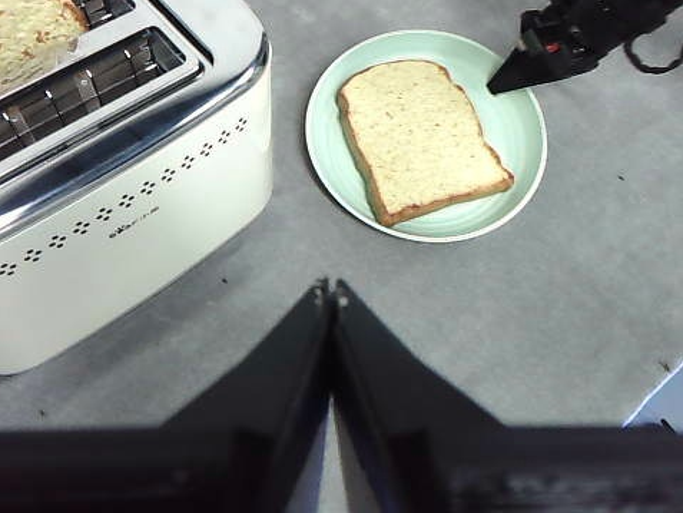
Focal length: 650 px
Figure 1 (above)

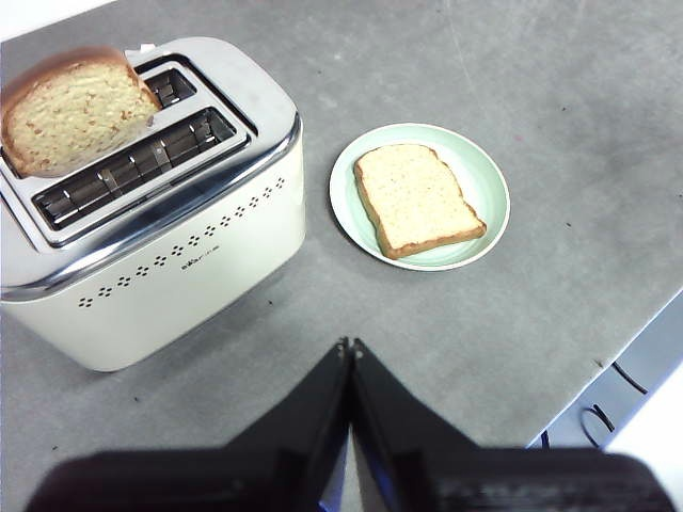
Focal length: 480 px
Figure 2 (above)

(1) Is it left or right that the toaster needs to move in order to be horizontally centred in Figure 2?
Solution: right
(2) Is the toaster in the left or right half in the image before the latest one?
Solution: left
